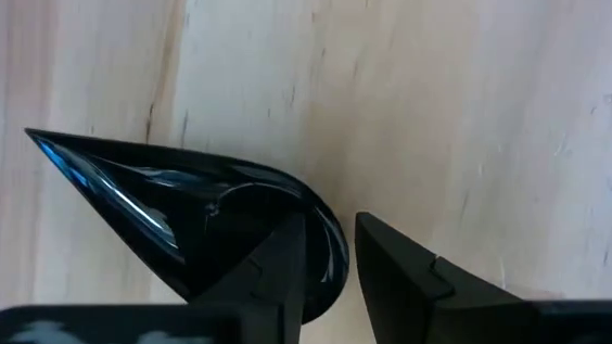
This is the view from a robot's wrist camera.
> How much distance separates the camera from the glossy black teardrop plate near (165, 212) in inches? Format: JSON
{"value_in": 3.8}
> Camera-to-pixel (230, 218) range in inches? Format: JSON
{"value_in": 3.9}
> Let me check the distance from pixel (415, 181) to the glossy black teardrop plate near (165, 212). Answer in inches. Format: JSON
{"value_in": 2.9}
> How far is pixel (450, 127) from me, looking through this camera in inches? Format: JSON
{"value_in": 4.2}
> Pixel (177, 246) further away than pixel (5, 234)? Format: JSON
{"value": false}
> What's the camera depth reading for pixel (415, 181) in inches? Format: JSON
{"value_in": 4.3}
